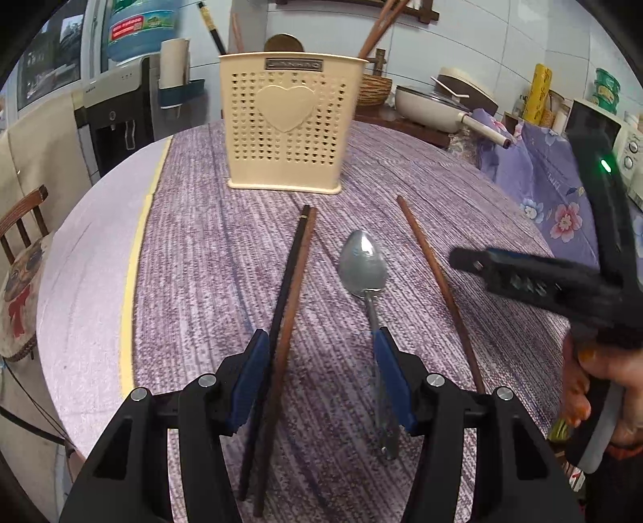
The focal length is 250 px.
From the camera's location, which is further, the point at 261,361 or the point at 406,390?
the point at 261,361

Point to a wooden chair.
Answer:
[27, 204]

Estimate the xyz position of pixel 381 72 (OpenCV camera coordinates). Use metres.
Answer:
(0.260, -0.867, 0.801)

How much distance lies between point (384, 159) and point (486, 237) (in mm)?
210

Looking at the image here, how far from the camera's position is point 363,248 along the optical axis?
176 millimetres

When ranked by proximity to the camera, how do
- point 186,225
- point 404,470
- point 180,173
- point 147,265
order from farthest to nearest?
point 180,173
point 186,225
point 147,265
point 404,470

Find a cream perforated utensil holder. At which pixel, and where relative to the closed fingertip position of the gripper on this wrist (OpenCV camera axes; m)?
[286,120], offset (-0.034, -0.178, 0.074)

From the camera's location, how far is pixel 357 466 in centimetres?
9.5

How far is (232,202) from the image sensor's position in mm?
240

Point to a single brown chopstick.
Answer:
(440, 281)

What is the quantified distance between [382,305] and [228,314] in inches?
4.17

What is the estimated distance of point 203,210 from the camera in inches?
8.86

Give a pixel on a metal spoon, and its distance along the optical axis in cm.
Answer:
[364,268], 16.9 cm

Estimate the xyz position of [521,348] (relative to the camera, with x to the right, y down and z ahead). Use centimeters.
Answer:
(16.8, 6.6, 15.0)

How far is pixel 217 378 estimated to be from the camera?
0.237 feet

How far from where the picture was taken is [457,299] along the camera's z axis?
0.594 ft

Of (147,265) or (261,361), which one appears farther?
(147,265)

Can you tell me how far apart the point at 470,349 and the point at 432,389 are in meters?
0.111

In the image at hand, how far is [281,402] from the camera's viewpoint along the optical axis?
0.117 meters

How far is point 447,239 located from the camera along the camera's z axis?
238 millimetres

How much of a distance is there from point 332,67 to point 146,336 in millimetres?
259
